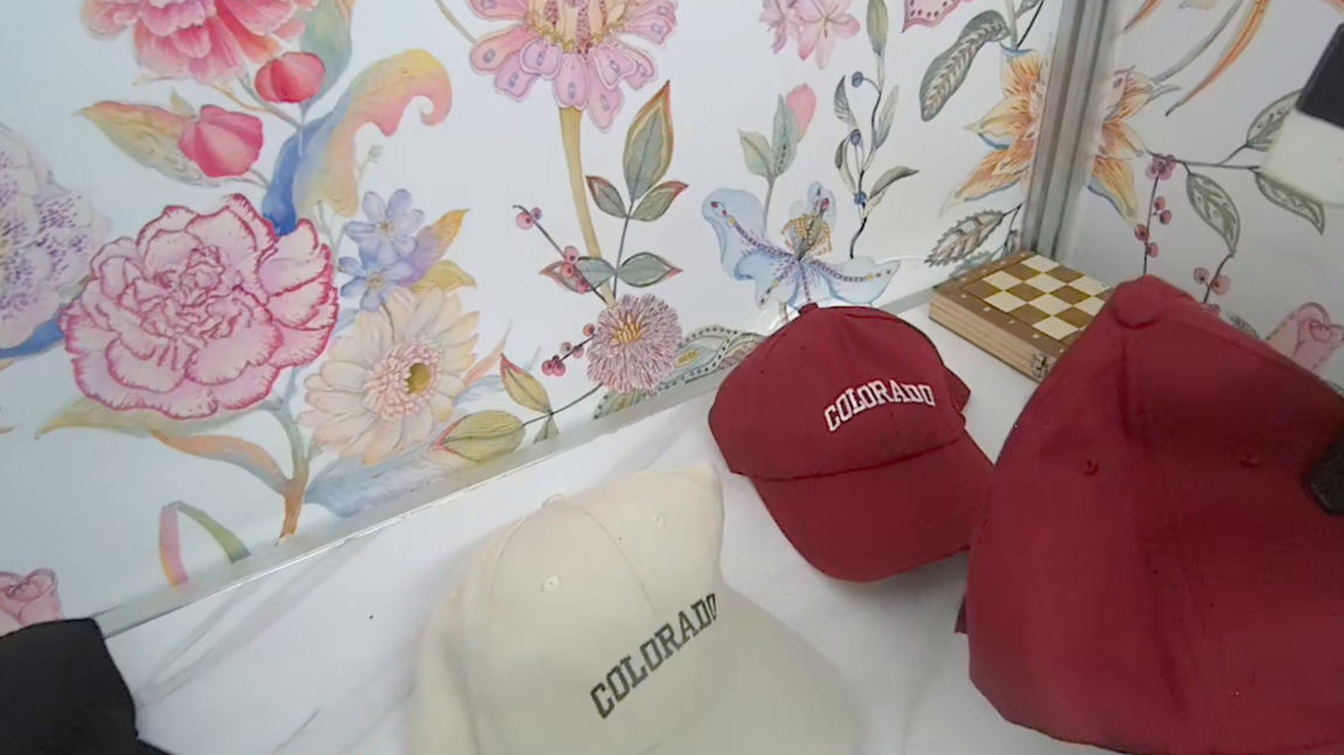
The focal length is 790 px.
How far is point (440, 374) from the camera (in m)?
0.59
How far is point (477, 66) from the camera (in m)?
0.52
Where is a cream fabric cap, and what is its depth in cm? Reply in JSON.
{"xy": [642, 721], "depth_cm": 38.8}
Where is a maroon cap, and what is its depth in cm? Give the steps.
Location: (837, 422)
Edge pixels: (774, 519), (953, 373)
Span in pixels = √((953 - 774)² + (519 - 373)²) = 231 px
True span ≈ 16.1 cm
Depth = focal length · true span / span in pixels = 790 · 16.1 / 231 = 55.1 cm
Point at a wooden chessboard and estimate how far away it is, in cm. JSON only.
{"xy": [1025, 300], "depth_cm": 67.9}
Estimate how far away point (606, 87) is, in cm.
57.0
